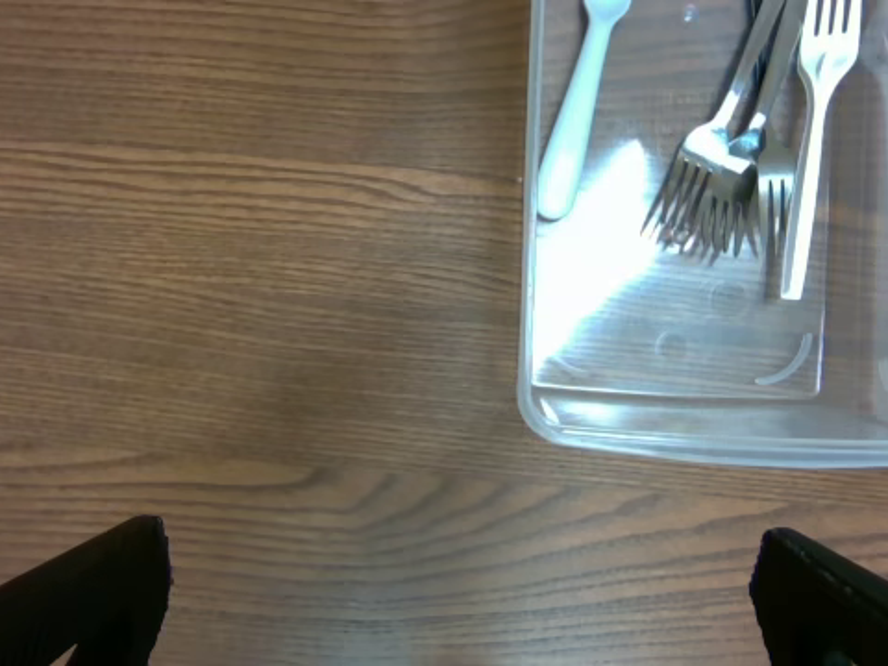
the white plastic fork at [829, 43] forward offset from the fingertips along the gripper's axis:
0.277 m
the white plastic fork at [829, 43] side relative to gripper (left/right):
right
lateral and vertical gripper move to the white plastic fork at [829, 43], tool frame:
right: 0.191 m, then up: 0.072 m
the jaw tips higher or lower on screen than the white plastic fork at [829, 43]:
lower
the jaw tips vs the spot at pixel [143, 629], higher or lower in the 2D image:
higher
